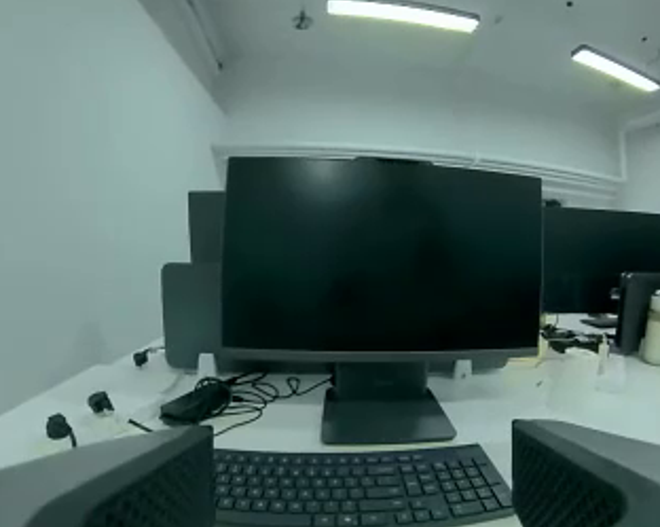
### Checking: how far is the surface at [185, 1] from my camera right now in cm? Roughly is fine.
about 230 centimeters

### In three-dimensional space, how far apart are the surface at [185, 1] and the surface at [434, 155] in cm? Roughly is fine.
about 288 centimeters

### How far is the surface at [438, 30] from where the picture was taken in cm? Roughly is fine.
about 278 centimeters

### Kindly provide the distance between the surface at [438, 30] and the surface at [620, 189]. I need it in cm. Roughly is fine.
about 348 centimeters

### Let me know the depth of the surface at [434, 155]. I need it in cm. Roughly is fine.
about 328 centimeters

### If you measured straight from the surface at [362, 525] to the surface at [159, 39] with a ruler, what would you get in cm? Roughly is fine.
about 276 centimeters

